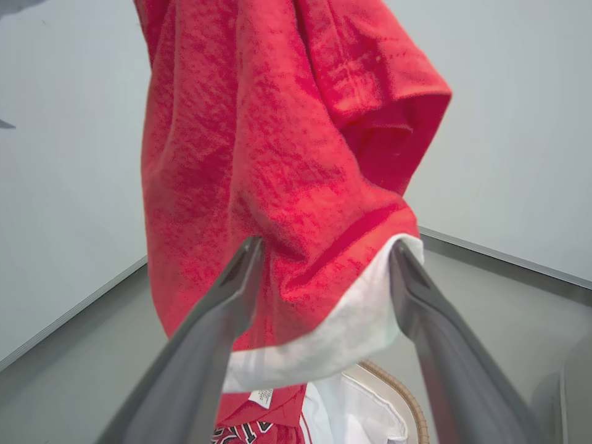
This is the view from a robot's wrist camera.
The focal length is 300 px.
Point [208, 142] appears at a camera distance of 12.3 cm.
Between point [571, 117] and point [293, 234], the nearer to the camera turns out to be point [293, 234].
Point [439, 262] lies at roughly 72.1 cm from the camera.
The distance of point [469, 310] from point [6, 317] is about 82.7 cm.
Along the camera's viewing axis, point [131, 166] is 56.9 cm out.
